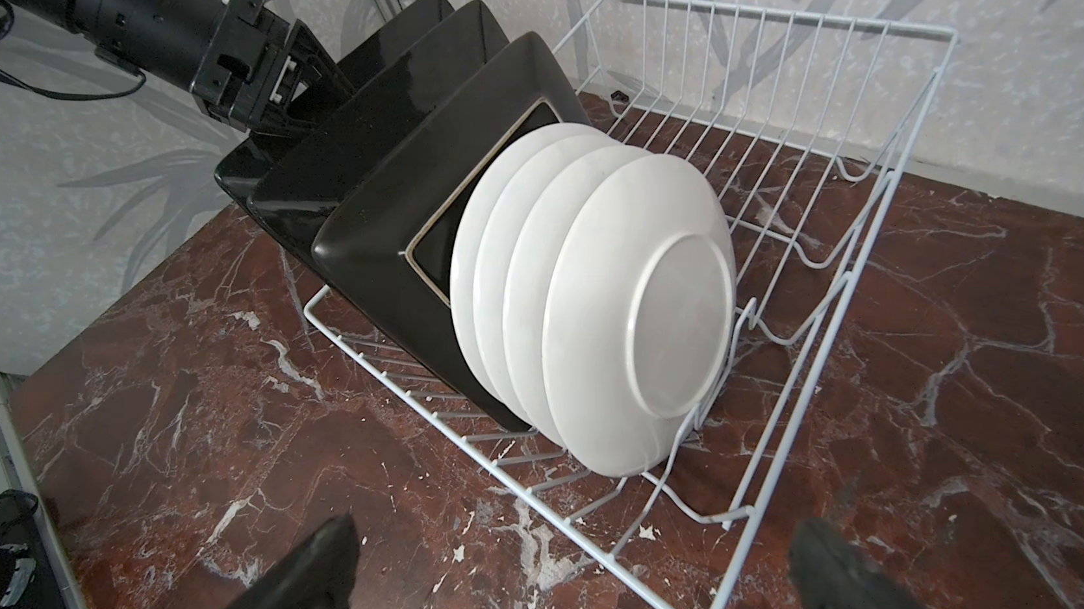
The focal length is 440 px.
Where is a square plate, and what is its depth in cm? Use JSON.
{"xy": [300, 192], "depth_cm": 26.3}
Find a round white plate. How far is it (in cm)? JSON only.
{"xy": [642, 284], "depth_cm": 24.4}
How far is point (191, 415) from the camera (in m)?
0.457
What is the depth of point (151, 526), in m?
0.401
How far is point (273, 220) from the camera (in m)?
0.260
